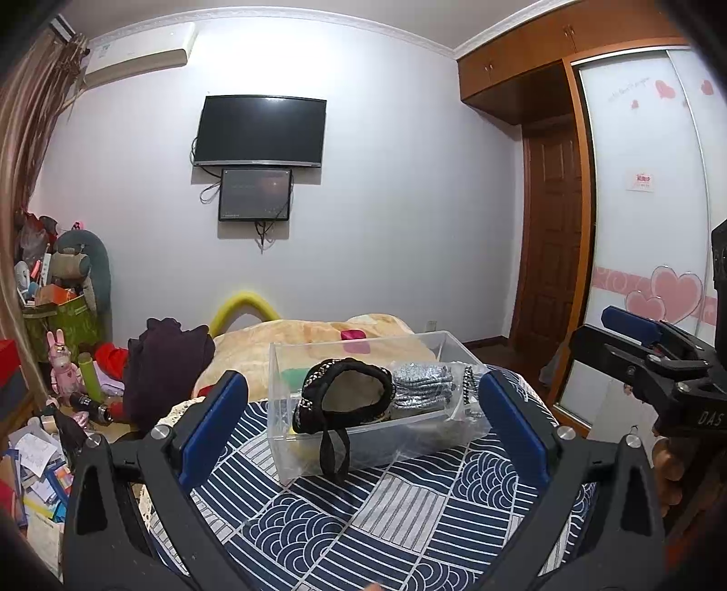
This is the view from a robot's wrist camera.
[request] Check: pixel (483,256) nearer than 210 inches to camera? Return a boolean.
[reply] true
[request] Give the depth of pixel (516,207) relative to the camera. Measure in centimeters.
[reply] Its depth is about 210 centimeters.
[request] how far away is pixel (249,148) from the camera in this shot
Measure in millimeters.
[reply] Pixel (249,148) sits about 1287 millimeters away.
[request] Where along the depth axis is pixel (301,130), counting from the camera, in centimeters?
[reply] Its depth is about 136 centimeters.
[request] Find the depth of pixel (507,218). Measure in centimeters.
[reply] It's roughly 211 centimeters from the lens.
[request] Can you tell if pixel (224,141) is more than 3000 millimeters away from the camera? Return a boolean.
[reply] false
